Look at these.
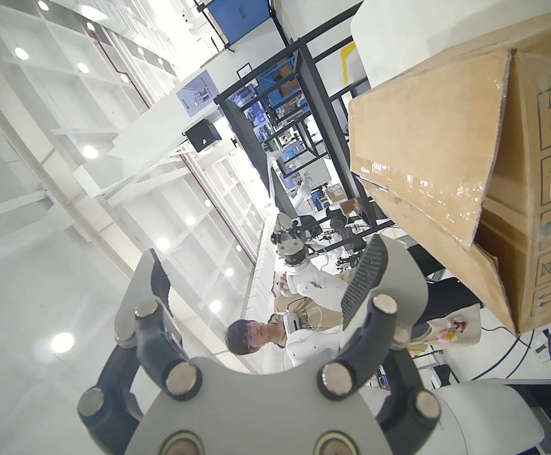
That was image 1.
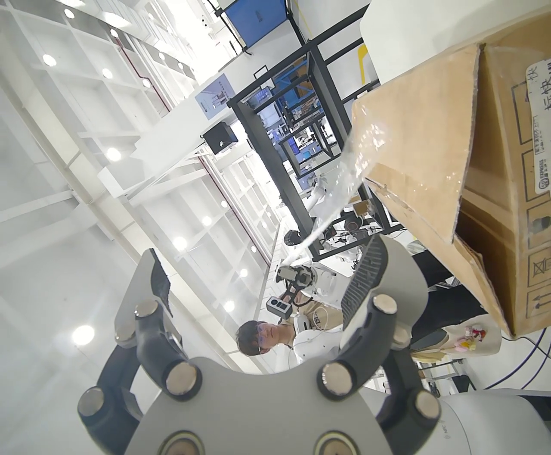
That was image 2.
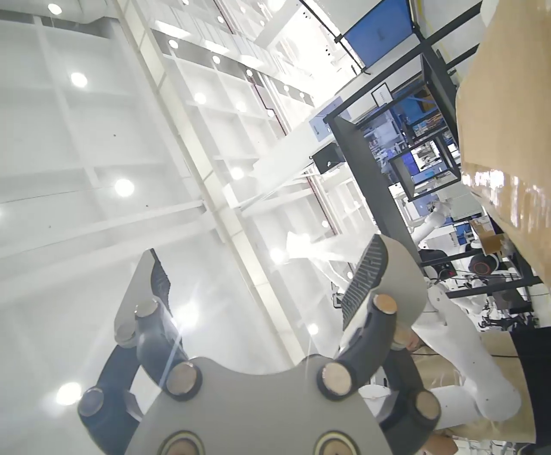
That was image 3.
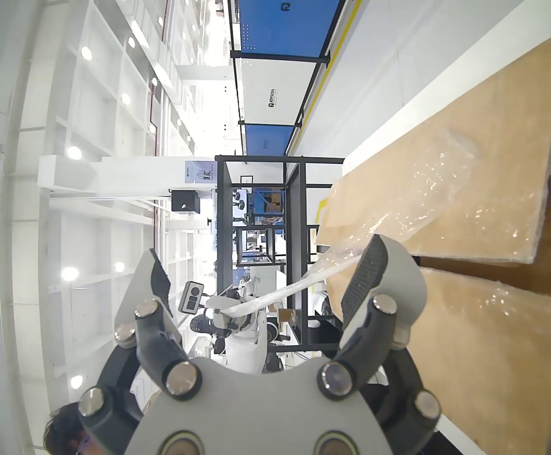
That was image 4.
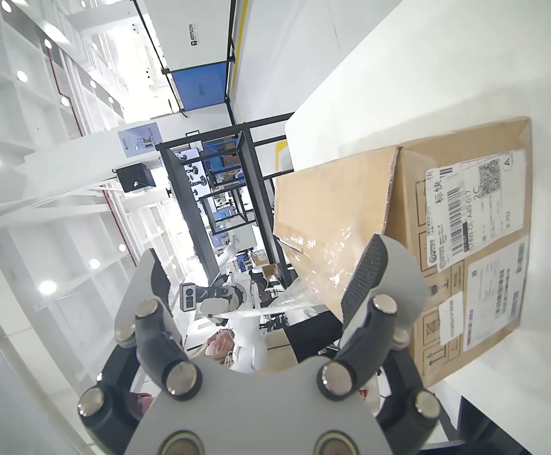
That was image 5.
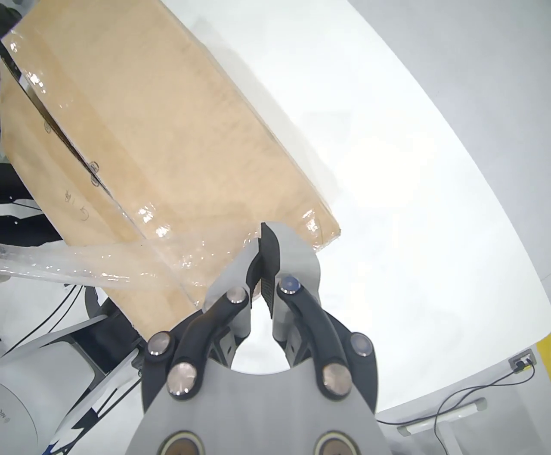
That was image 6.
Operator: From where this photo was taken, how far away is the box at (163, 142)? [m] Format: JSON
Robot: {"result_m": 0.15}
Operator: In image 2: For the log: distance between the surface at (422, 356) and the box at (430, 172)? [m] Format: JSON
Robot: {"result_m": 1.36}
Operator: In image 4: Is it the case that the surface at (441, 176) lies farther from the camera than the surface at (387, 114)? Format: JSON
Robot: {"result": false}
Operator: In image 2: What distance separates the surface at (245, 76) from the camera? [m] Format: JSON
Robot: {"result_m": 3.45}
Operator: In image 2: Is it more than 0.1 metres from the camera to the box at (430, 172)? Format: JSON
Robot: {"result": true}
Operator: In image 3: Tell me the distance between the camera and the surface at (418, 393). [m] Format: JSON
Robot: {"result_m": 0.06}
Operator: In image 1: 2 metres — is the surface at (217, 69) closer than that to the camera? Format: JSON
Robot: {"result": false}
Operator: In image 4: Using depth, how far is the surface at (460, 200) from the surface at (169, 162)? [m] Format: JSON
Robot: {"result_m": 3.87}
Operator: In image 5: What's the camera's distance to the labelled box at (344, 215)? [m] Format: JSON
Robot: {"result_m": 0.20}
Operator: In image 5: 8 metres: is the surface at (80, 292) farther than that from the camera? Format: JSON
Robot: {"result": false}
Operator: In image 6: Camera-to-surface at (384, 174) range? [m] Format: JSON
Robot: {"result_m": 0.27}
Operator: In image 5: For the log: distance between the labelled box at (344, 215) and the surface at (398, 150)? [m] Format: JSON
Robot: {"result_m": 0.08}
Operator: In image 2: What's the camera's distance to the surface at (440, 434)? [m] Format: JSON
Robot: {"result_m": 0.37}
